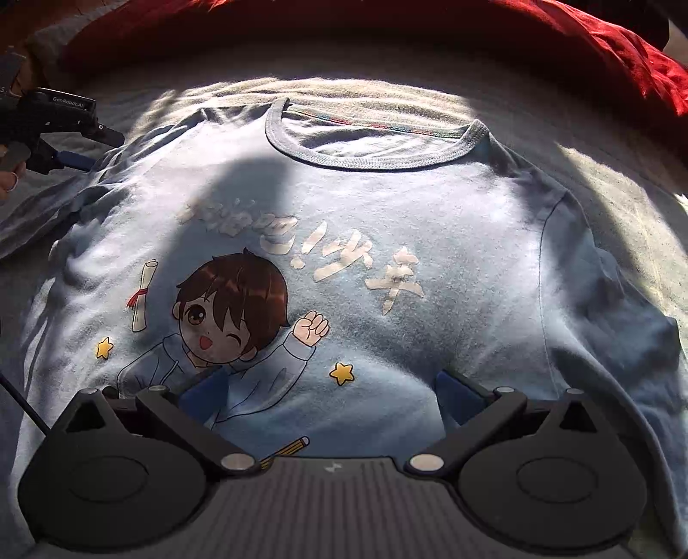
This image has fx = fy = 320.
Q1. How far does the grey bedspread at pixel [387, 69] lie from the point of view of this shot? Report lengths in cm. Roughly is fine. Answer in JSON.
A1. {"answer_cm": 32}

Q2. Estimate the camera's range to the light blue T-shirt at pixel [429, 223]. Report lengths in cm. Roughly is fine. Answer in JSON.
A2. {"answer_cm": 18}

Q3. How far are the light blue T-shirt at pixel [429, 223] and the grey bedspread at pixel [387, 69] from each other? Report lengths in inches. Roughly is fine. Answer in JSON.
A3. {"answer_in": 11}

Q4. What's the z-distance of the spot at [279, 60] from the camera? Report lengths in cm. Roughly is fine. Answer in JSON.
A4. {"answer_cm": 37}

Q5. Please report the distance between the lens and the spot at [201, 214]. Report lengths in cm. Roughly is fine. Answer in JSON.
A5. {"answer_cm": 20}

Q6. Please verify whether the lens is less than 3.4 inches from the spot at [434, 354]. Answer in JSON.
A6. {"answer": false}

